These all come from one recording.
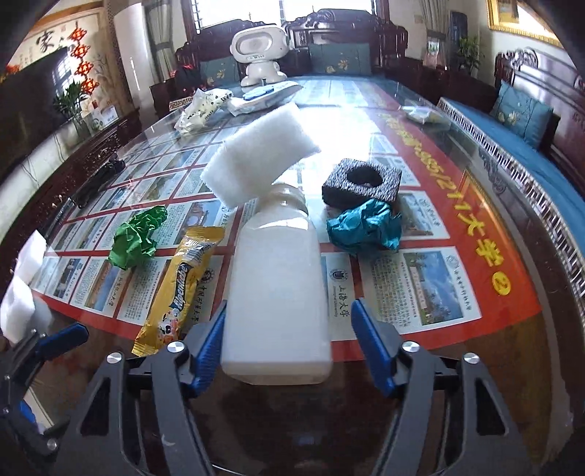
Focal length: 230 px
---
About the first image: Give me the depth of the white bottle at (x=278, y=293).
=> From where the picture was taken, the white bottle at (x=278, y=293) is about 3.9 inches away.
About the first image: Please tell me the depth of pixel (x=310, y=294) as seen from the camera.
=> The z-distance from the camera to pixel (x=310, y=294) is 3.9 inches.
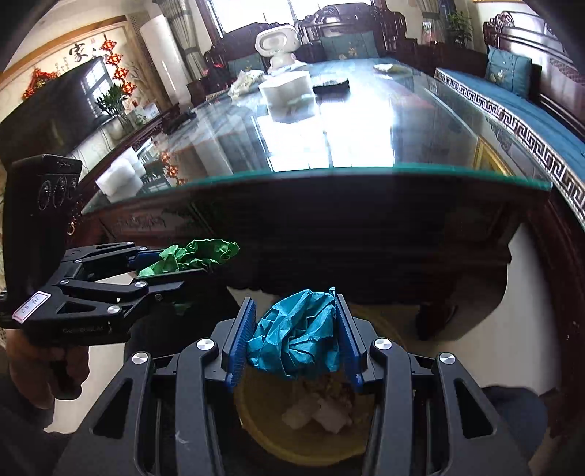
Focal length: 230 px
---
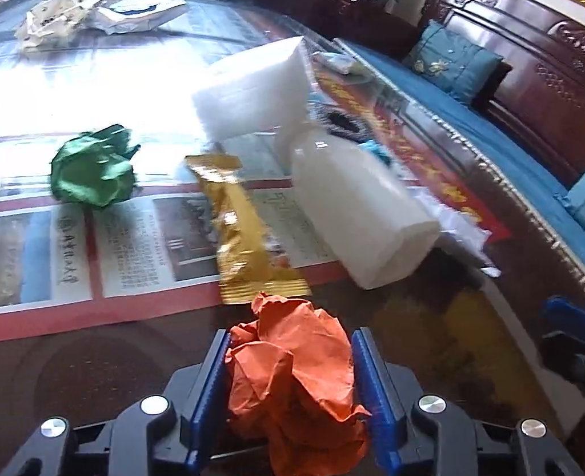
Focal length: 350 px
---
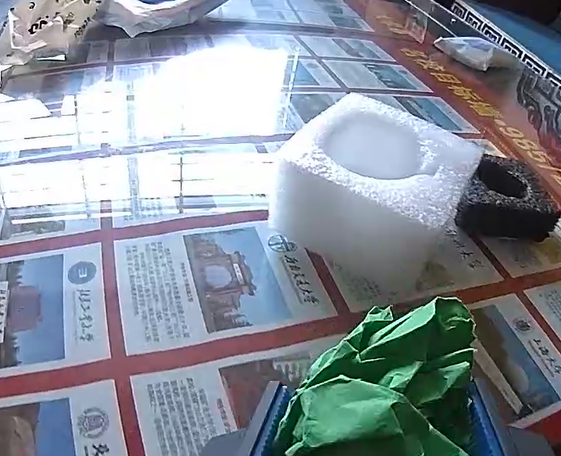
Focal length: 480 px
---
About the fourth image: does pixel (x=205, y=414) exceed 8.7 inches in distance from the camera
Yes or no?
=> No
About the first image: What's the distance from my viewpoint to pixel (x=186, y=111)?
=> Pixel (x=186, y=111) has a depth from the camera of 16.9 inches.
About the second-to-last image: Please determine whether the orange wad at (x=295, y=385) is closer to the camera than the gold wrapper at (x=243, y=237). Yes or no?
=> Yes
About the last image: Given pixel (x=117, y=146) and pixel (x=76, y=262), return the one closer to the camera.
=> In the depth comparison of pixel (x=117, y=146) and pixel (x=76, y=262), the closer one is pixel (x=76, y=262).
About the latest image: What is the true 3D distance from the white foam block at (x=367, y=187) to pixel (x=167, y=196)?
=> Going straight from the white foam block at (x=367, y=187) to pixel (x=167, y=196) covers 4.9 inches.
